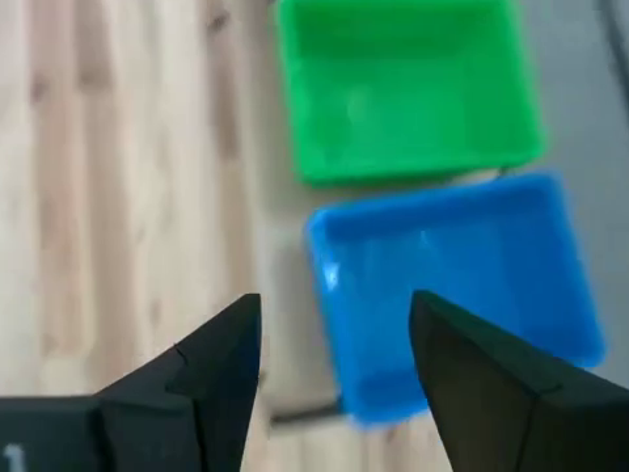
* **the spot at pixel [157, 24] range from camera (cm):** 46.2
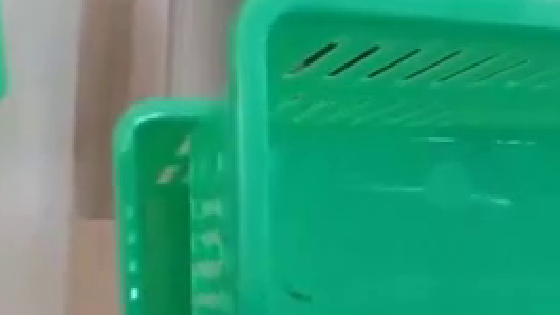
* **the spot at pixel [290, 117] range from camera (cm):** 16.4
